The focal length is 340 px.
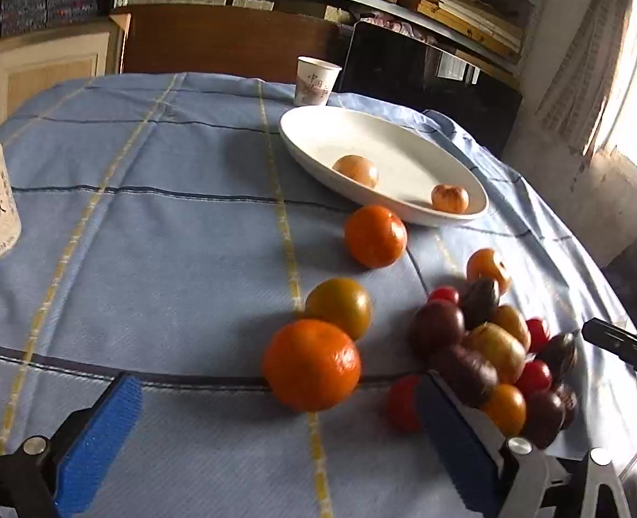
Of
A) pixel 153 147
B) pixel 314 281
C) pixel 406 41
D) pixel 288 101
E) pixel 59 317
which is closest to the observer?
pixel 59 317

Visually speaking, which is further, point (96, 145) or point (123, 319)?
point (96, 145)

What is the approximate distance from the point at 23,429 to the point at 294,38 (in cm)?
141.8

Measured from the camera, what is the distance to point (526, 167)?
150.1cm

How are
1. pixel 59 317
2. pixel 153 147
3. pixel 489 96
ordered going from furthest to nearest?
pixel 489 96 > pixel 153 147 > pixel 59 317

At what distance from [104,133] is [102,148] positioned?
0.134 feet

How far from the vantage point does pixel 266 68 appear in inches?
46.74

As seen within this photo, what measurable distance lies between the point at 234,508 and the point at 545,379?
21.6cm

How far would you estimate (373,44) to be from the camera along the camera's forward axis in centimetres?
113.8

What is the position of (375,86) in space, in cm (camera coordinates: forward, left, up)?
(125.3, -25.1, 71.5)

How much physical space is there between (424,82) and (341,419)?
147.8cm

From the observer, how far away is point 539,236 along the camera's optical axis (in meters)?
0.428

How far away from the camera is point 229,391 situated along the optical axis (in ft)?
0.509

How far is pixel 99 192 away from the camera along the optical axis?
238 mm

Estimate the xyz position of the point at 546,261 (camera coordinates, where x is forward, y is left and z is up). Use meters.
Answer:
(0.369, -0.303, 0.003)

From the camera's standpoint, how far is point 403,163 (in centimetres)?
43.4

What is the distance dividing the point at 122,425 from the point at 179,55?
53.80 inches

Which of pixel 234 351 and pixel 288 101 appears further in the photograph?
pixel 288 101

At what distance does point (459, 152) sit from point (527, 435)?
52.5cm

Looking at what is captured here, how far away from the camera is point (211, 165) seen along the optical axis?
0.308m

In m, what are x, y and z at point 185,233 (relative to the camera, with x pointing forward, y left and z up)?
(0.229, 0.096, 0.019)

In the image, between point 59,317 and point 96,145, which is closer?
point 59,317

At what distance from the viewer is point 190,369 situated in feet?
0.517
